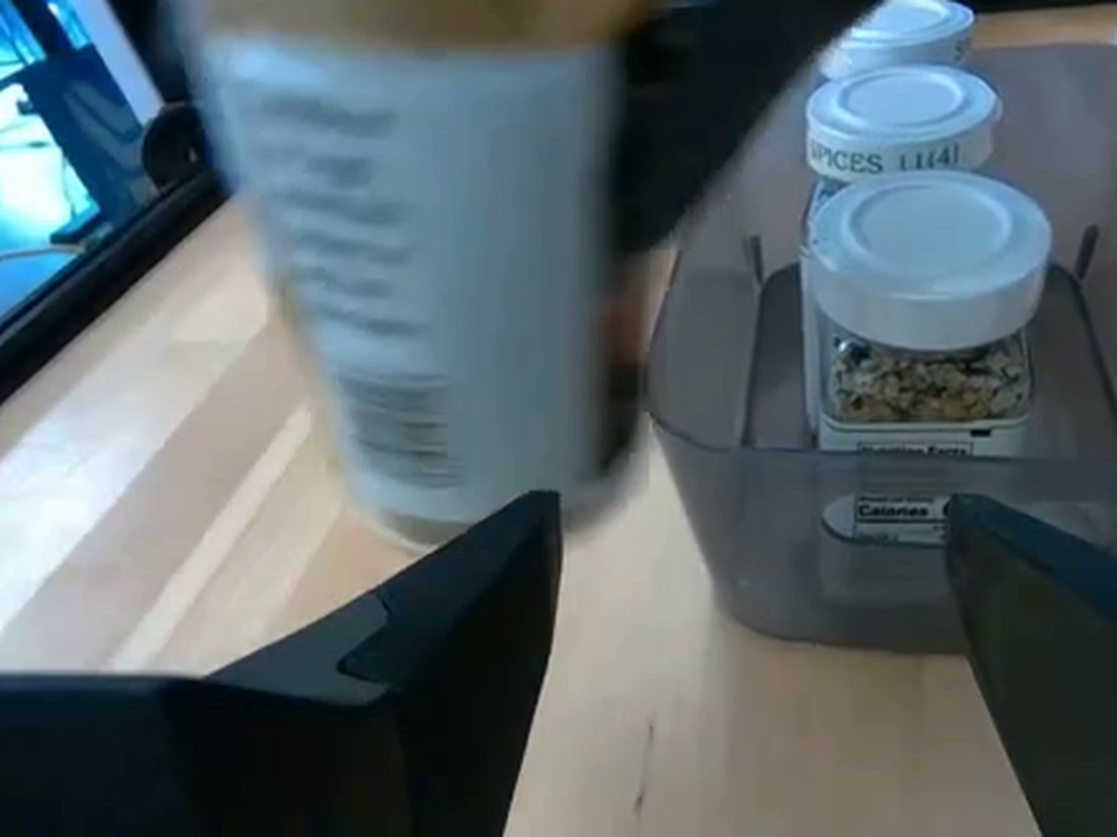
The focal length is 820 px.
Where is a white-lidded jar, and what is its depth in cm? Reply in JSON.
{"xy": [916, 29], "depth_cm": 23.0}
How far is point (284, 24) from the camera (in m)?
0.08
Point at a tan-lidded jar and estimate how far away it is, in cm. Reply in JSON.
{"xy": [405, 61], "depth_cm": 8.2}
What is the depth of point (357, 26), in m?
0.08
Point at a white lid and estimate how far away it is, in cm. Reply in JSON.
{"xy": [933, 241], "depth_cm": 15.3}
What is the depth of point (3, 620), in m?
0.26
